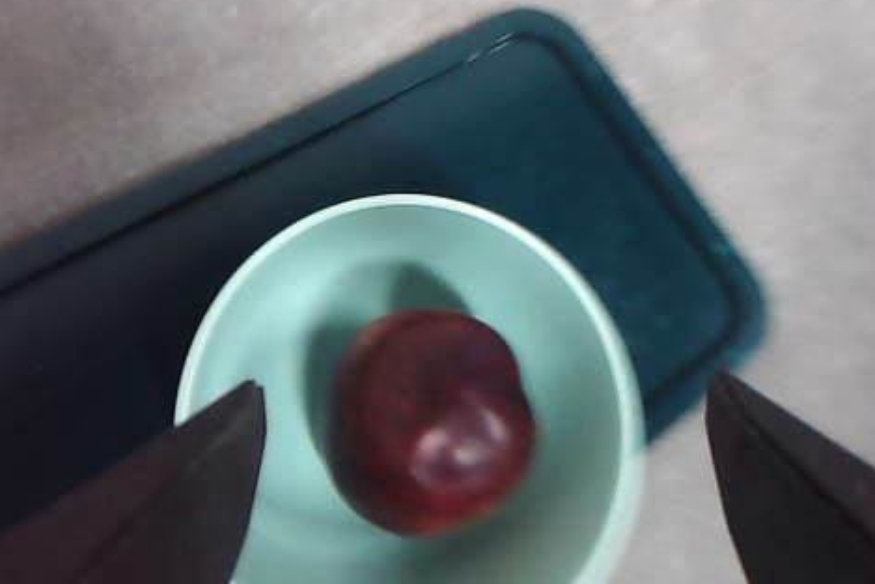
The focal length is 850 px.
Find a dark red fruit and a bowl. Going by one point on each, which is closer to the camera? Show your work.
Dark red fruit: pixel (431, 418), depth ≈ 21.8 cm
Bowl: pixel (465, 260), depth ≈ 27.4 cm
Comparison: 21.8 < 27.4
Closer: dark red fruit
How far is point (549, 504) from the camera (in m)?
0.244
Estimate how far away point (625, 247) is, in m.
0.321
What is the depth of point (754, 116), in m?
0.365
